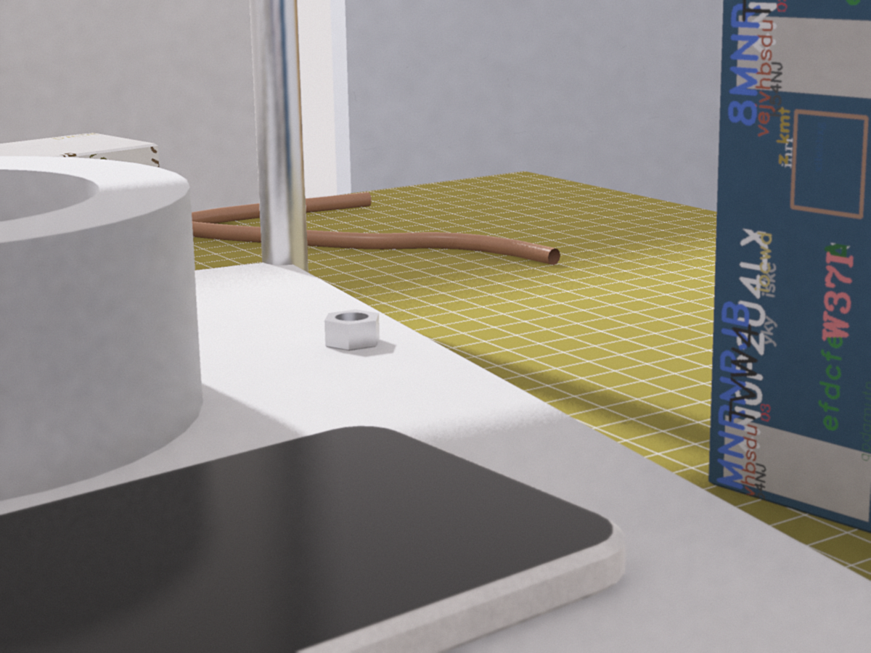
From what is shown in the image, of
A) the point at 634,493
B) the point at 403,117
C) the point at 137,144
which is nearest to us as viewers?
the point at 634,493

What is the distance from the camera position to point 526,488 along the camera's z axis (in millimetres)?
259

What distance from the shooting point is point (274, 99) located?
455 mm

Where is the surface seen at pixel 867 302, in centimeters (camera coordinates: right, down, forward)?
(8.1, -0.5, 28.5)

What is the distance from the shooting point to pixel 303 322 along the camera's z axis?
0.401 m

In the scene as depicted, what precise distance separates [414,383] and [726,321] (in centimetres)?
7.5

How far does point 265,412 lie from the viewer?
329 millimetres

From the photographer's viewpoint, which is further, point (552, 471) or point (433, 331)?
point (433, 331)

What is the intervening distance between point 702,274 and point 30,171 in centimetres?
24.2

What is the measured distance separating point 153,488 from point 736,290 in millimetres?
123

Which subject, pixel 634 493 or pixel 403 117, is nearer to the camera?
pixel 634 493

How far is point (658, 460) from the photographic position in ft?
1.104

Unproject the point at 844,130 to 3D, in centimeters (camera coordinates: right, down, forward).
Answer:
(7.5, -3.6, 28.1)

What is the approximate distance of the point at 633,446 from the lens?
1.133 feet

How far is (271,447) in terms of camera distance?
0.282 metres

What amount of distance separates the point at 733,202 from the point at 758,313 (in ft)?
0.074

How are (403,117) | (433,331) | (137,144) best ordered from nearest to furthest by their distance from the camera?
(433,331) < (137,144) < (403,117)

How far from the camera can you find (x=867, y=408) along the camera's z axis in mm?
289

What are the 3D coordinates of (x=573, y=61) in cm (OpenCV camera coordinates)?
(15.5, -29.7, 170.6)

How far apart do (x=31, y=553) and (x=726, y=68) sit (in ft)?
0.523

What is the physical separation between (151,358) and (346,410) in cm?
4.8

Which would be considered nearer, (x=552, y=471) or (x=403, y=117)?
(x=552, y=471)

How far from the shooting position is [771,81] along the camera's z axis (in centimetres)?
29.1
